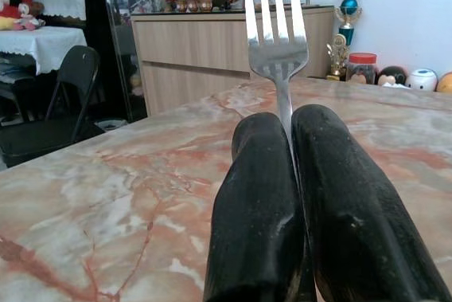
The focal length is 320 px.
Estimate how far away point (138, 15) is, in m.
1.184
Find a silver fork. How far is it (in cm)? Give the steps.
Pixel: (276, 62)
Edges: (249, 60), (308, 52)
Apparent size = sqrt((308 - 249)**2 + (60 - 52)**2) = 60 px
Real size ~ 2.2 cm
Depth = focal length * real size / apparent size = 320 * 2.2 / 60 = 11.7 cm
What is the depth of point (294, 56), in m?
0.117
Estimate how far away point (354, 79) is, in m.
1.192
